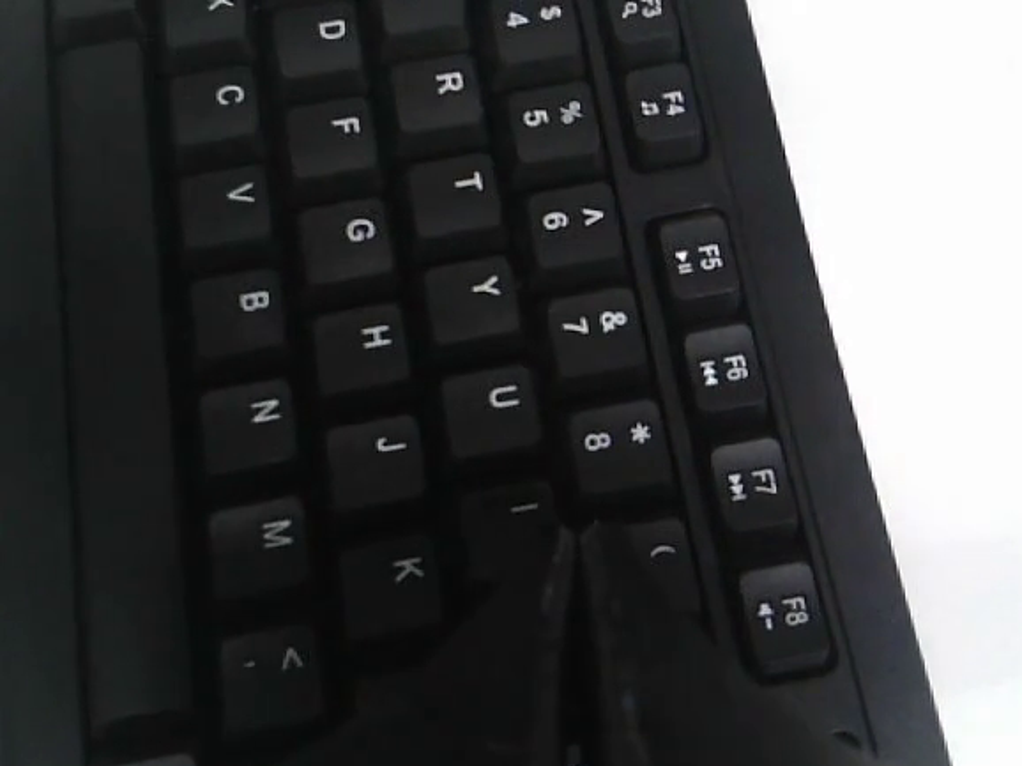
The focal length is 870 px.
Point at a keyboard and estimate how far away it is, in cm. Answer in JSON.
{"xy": [437, 282], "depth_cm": 14.4}
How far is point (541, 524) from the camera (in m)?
0.14
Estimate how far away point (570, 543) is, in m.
0.11
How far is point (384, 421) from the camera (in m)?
0.14
